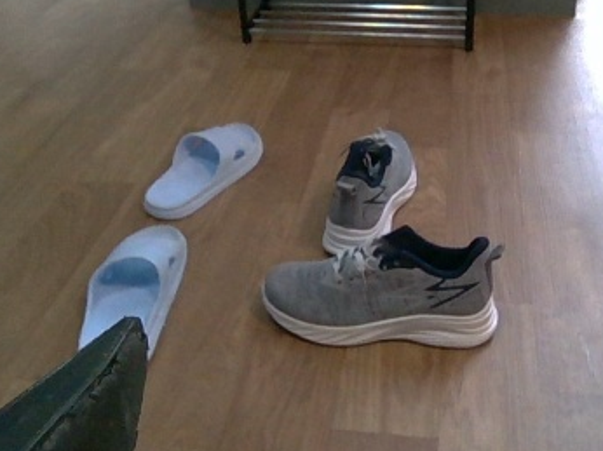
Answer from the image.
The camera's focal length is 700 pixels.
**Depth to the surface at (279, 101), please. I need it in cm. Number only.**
129.5

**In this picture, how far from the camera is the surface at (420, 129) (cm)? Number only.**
116.9

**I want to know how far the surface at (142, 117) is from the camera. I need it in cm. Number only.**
127.9

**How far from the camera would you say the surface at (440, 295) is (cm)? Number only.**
75.9

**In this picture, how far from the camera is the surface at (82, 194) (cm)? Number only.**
108.6

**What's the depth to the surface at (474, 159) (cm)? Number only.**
108.1

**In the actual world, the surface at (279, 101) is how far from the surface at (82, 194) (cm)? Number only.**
40.0

